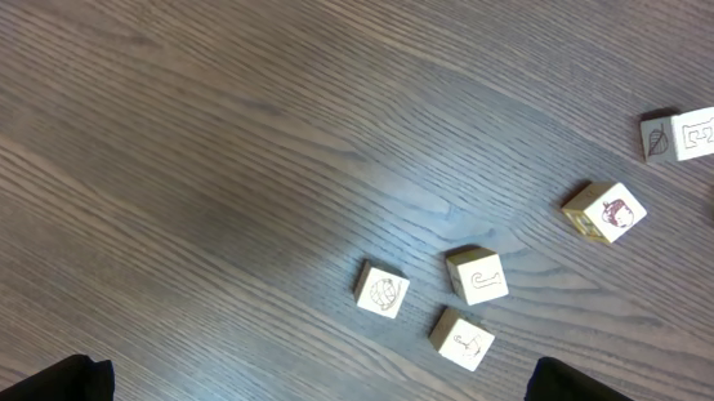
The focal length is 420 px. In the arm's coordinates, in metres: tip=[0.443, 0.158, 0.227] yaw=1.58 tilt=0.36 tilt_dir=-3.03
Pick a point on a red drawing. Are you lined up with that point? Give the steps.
Red drawing: at (617, 214)
Spot straight below the gripper: (313, 248)
Error right in the image: about 0.205 m
Error up in the image: about 0.031 m
Image right, in the arm's axes = (cos(yaw), sin(yaw)) = (cos(1.58), sin(1.58)) = (-0.009, 1.000)
Image up, in the arm's axes = (-sin(yaw), cos(yaw)) = (-1.000, -0.009)
Move = error right * image right + error up * image up = 0.205 * (-0.009, 1.000) + 0.031 * (-1.000, -0.009) = (-0.033, 0.205) m
Goal = tip + move = (0.443, 0.158) + (-0.033, 0.205) = (0.410, 0.363) m
Distance to move = sqrt((-0.033)^2 + 0.205^2) = 0.208 m
Lined up (within 0.02 m)? 0.208 >= 0.02, so no
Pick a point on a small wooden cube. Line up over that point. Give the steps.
Small wooden cube: at (460, 339)
Spot straight below the gripper: (313, 248)
Error right in the image: about 0.106 m
Error up in the image: about -0.059 m
Image right, in the arm's axes = (cos(yaw), sin(yaw)) = (cos(1.58), sin(1.58)) = (-0.009, 1.000)
Image up, in the arm's axes = (-sin(yaw), cos(yaw)) = (-1.000, -0.009)
Move = error right * image right + error up * image up = 0.106 * (-0.009, 1.000) + (-0.059) * (-1.000, -0.009) = (0.058, 0.107) m
Goal = tip + move = (0.443, 0.158) + (0.058, 0.107) = (0.501, 0.265) m
Distance to move = sqrt(0.058^2 + 0.107^2) = 0.122 m
Already lined up (within 0.02 m)? 0.122 >= 0.02, so no
